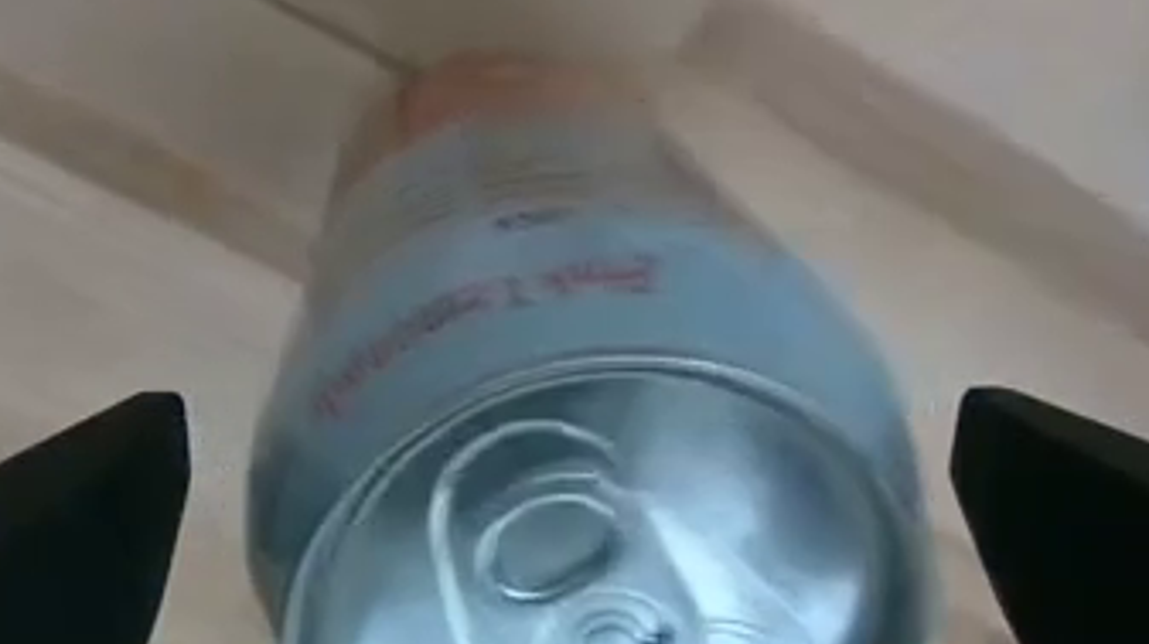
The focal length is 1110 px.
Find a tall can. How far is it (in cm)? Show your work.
Position in the image: (591, 567)
Endpoints: (257, 466), (912, 466)
Size in the image = 912 - 257 = 655 px
Actual size ≈ 5.8 cm
Distance = focal length * actual size / size in the image = 1110 * 5.8 / 655 = 9.8 cm
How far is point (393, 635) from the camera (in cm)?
9.6
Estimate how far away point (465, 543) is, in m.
0.093
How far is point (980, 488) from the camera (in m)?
0.105
